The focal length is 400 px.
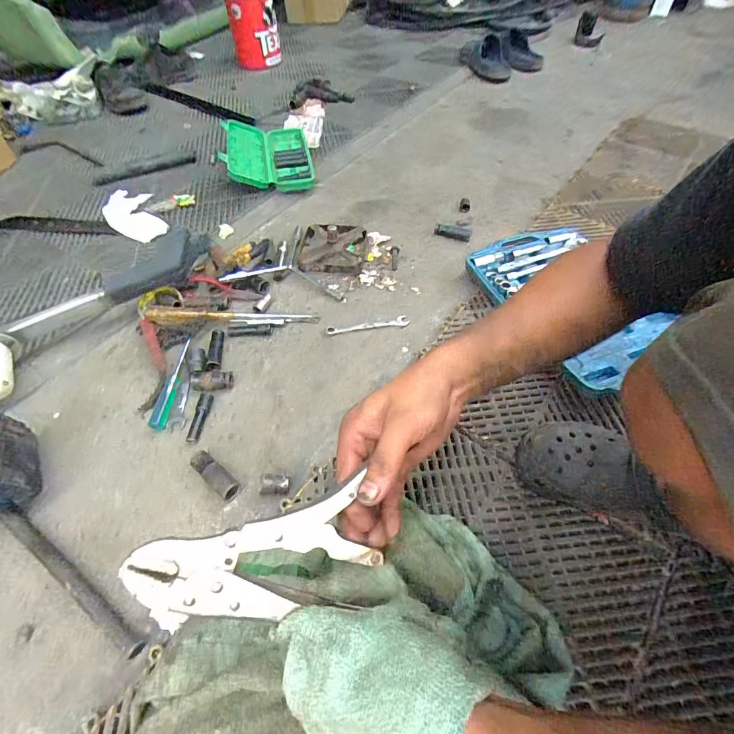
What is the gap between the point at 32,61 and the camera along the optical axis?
137.3 centimetres

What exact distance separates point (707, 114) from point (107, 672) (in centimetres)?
191.2

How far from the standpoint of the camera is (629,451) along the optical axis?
0.485m

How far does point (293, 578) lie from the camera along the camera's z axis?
0.994 ft

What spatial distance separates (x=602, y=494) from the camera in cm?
48.5

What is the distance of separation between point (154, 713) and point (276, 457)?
27.6cm

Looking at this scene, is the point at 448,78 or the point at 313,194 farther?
the point at 448,78

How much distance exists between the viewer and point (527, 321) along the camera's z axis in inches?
13.85

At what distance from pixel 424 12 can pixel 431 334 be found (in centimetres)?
132.6

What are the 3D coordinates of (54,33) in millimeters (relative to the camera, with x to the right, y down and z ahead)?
(-956, -1020, 1221)

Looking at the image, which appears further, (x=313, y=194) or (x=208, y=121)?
(x=208, y=121)

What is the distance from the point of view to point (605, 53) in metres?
1.502

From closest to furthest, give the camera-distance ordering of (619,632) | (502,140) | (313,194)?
(619,632) < (313,194) < (502,140)

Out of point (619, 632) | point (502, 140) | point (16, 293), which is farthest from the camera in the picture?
point (502, 140)

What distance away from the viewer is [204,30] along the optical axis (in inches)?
56.61

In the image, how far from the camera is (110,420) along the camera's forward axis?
58.3 cm

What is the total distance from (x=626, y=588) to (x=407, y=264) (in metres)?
0.628

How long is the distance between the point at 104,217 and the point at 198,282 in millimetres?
345

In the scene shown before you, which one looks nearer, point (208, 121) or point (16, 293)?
point (16, 293)

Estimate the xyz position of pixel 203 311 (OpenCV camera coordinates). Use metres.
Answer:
(-0.293, -0.100, 0.716)

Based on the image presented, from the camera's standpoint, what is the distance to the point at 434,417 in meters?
0.285

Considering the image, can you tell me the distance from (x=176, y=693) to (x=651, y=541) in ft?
1.733

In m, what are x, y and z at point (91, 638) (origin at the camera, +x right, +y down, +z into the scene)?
(-0.306, 0.302, 0.444)
